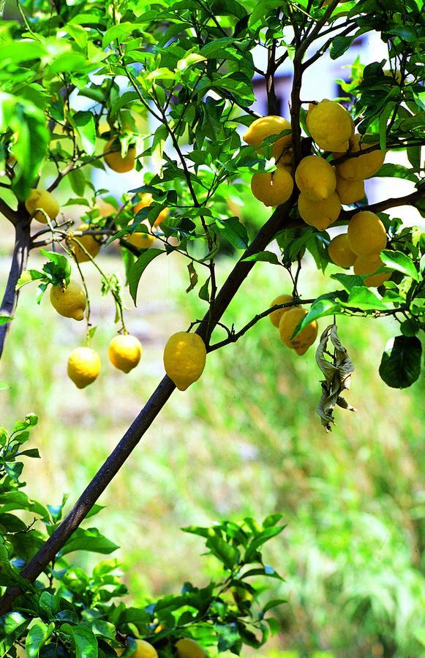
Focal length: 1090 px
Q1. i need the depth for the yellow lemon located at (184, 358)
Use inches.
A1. about 66.7 in

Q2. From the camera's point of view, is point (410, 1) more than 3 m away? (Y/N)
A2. N

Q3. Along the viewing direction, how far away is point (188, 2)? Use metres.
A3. about 1.635 m

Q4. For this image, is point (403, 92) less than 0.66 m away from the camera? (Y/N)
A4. N

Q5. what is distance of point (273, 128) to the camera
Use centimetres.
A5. about 167.1 cm

